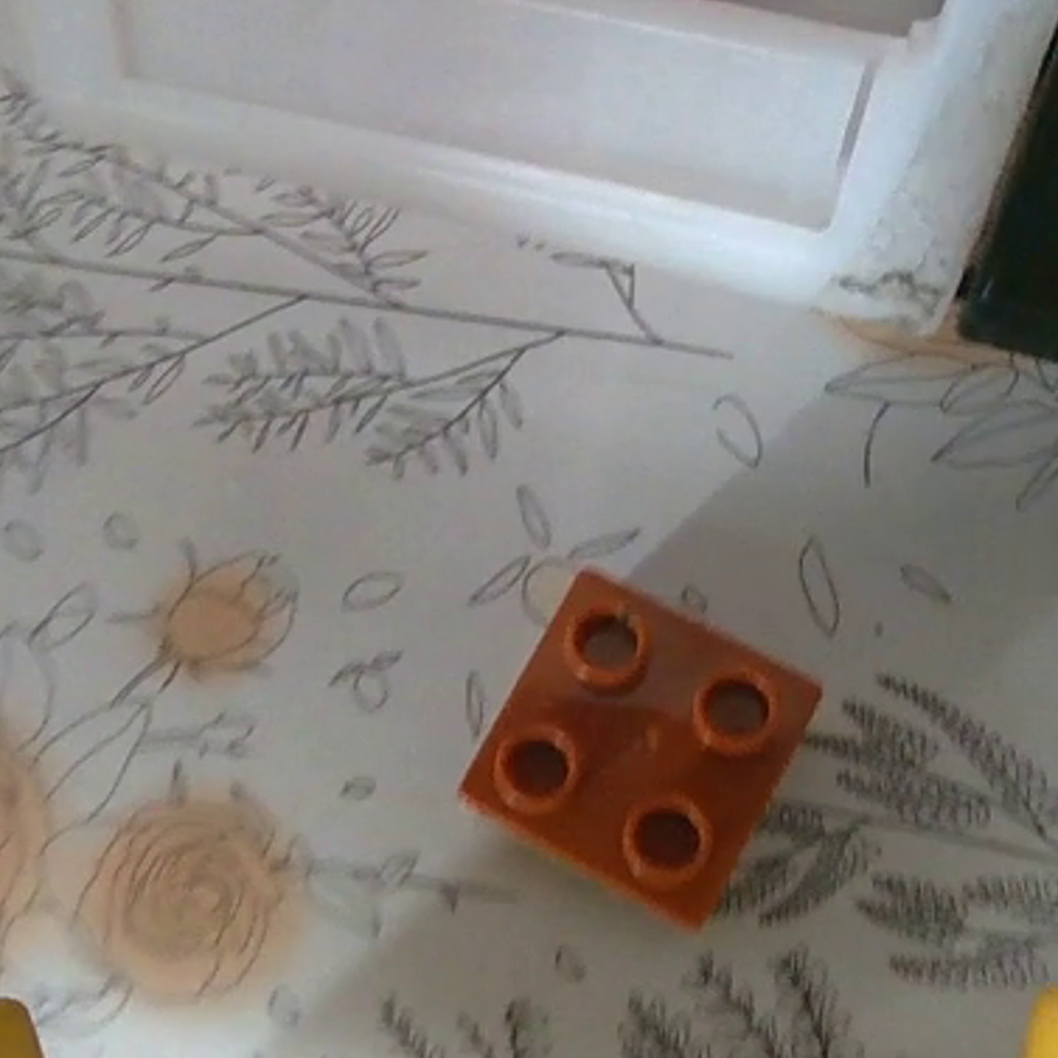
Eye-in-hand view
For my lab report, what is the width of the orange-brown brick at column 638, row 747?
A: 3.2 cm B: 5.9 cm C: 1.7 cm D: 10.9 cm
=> A
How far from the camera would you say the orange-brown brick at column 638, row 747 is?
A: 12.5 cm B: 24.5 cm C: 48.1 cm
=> A
